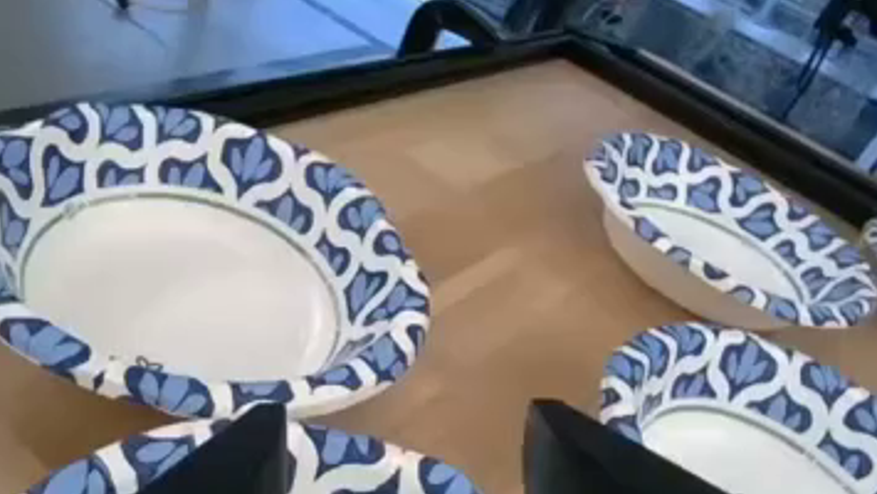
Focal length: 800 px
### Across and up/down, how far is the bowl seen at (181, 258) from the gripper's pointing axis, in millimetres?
left: 77 mm, down: 44 mm

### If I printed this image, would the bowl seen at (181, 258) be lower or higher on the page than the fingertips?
higher

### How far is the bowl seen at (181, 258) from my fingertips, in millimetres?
251 mm

